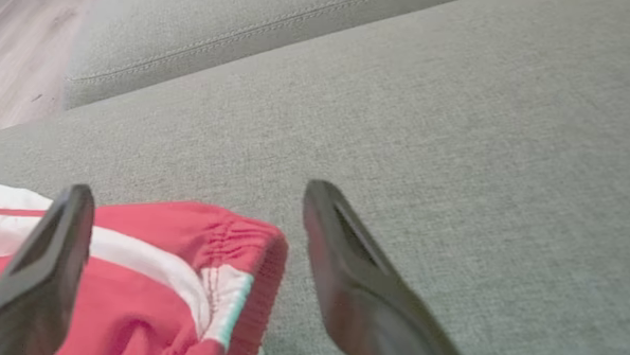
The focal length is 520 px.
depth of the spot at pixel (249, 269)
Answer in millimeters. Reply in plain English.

140 mm from the camera.

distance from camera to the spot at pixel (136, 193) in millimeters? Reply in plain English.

The depth is 258 mm.

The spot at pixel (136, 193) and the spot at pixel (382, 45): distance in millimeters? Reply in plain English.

183 mm

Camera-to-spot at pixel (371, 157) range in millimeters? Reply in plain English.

Estimated at 250 mm.

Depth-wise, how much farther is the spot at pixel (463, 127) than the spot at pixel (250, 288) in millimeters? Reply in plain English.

118 mm.

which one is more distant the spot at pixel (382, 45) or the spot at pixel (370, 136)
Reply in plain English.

The spot at pixel (382, 45), it's more distant.

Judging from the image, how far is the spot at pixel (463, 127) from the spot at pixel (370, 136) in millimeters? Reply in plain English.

It comes to 40 mm.

